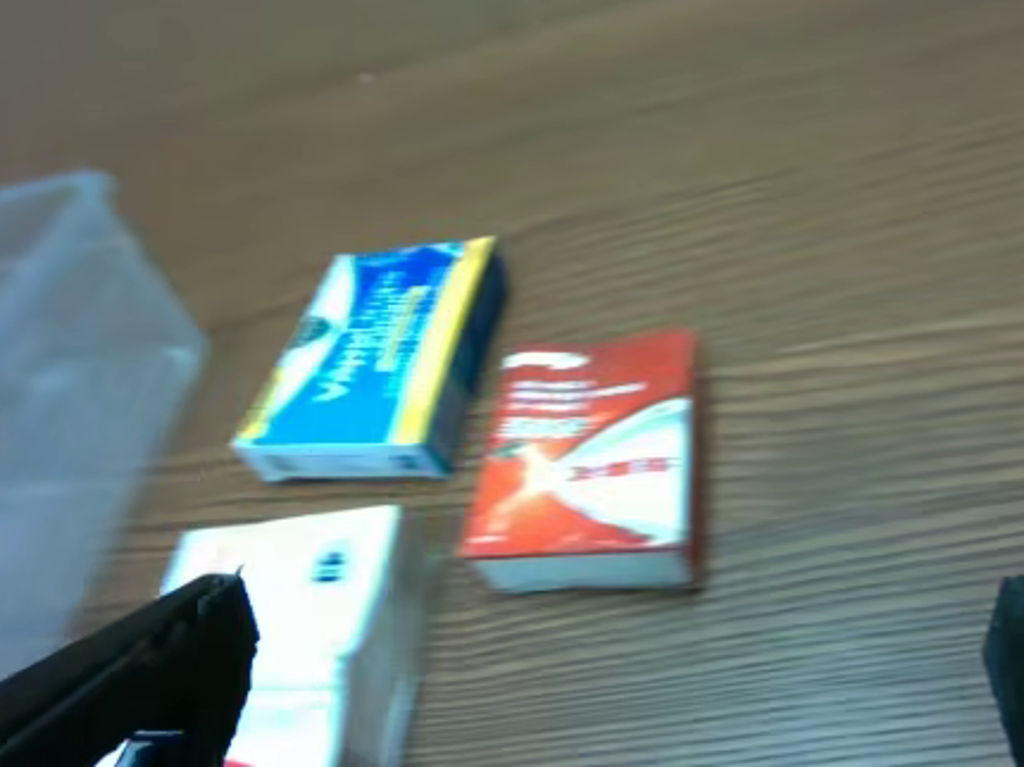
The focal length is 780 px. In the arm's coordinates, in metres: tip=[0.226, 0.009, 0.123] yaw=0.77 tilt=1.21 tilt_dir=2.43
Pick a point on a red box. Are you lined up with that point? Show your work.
Red box: pixel (582, 518)
Going straight down, the gripper lands: below the image
Offset right in the image: about -0.035 m
Offset up in the image: about 0.084 m
Image right, in the arm's axes = (cos(yaw), sin(yaw)) = (cos(0.77), sin(0.77)) = (0.718, 0.696)
Image up, in the arm's axes = (-sin(yaw), cos(yaw)) = (-0.696, 0.718)
Move = offset right * image right + offset up * image up = -0.035 * (0.718, 0.696) + 0.084 * (-0.696, 0.718) = (-0.084, 0.036) m
Goal = tip + move = (0.226, 0.009) + (-0.084, 0.036) = (0.142, 0.045) m
Length of the move = sqrt((-0.084)^2 + 0.036^2) = 0.091 m
Lined up (within 0.02 m)? 0.091 >= 0.02, so no
